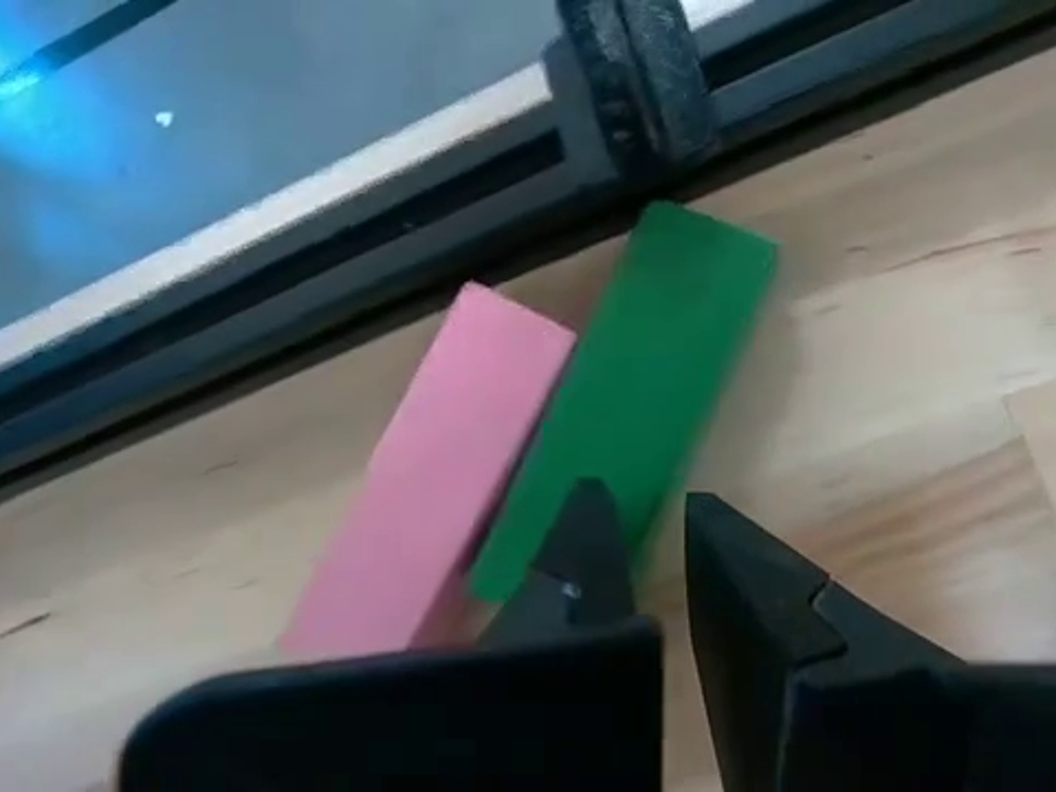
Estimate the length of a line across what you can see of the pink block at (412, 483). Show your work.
True size ≈ 2.4 cm
Opposite edges: (371, 462), (488, 522)
Apparent size = √((488 − 371)² + (522 − 462)²) = 131 px
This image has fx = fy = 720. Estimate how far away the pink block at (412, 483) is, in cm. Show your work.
Distance from the camera = focal length × true size / apparent size = 720 × 2.4 / 131 = 13.2 cm
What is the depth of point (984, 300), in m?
0.120
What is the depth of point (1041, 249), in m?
0.119
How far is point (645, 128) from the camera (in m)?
0.113
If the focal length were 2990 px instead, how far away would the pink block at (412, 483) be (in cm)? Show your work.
Distance from the camera = focal length × true size / apparent size = 2990 × 2.4 / 131 = 54.8 cm
